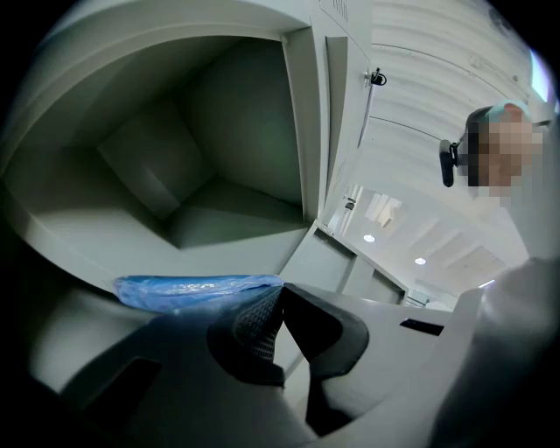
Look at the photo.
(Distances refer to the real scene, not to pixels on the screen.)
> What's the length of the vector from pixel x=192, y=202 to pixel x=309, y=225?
about 37.6 cm
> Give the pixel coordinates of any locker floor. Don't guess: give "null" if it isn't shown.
x=232, y=219
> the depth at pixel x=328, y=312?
about 6.2 cm
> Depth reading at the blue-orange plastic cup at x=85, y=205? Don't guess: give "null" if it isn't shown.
null
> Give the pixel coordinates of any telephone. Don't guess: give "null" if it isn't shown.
null
